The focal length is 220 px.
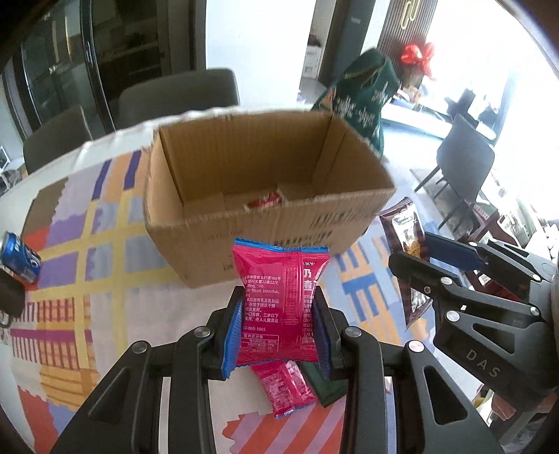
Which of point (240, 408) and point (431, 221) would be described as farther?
point (431, 221)

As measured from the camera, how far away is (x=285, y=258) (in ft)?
0.39

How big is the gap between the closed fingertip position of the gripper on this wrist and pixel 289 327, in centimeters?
3.3

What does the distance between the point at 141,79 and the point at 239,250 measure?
275.2cm

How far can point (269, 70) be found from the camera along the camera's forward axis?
1036 mm

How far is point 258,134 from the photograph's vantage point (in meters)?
0.25

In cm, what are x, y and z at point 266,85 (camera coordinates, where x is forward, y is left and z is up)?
(113.6, 6.6, 98.1)

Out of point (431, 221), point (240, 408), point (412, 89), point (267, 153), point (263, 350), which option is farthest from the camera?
point (412, 89)

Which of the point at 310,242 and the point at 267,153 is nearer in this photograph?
the point at 310,242

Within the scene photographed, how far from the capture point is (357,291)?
28.9 cm

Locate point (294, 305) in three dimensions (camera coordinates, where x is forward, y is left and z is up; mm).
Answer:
(103, -9, -34)

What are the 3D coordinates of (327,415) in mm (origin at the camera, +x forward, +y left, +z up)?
(195, -64, -223)

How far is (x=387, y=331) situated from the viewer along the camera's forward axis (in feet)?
0.85

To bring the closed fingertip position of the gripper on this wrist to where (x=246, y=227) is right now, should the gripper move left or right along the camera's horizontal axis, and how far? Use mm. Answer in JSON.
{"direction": "left", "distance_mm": 24}

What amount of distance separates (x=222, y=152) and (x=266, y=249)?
0.19 meters

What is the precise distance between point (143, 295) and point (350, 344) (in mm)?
280

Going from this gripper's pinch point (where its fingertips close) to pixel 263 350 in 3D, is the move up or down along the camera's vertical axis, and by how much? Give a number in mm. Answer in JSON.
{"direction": "down", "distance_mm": 23}

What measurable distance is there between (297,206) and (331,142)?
17.3 centimetres

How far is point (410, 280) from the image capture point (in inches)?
4.58

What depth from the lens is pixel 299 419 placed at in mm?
191

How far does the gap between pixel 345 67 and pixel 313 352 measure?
3.36 meters

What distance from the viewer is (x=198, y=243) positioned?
16.7 centimetres

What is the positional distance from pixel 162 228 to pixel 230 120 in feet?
0.52

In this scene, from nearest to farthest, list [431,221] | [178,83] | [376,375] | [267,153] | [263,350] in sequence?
[376,375]
[263,350]
[267,153]
[431,221]
[178,83]

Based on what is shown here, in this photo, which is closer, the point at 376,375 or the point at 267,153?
the point at 376,375

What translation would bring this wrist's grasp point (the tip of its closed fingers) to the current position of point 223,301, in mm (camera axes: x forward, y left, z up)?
(131, 68, -47)

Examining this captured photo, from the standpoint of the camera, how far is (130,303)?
9.36 inches
